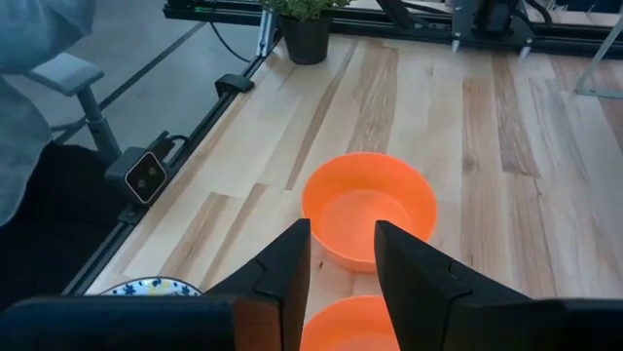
**Give the along-axis distance from the fingertip plane to the floral mini bowl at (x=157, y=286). A rough figure will do.**
roughly 9 cm

**Up or down in the image to point at the floral mini bowl?**
down

**How far laterally do the gripper fingers have to travel to be aligned with the floral mini bowl? A rough figure will do.**
left 12 cm

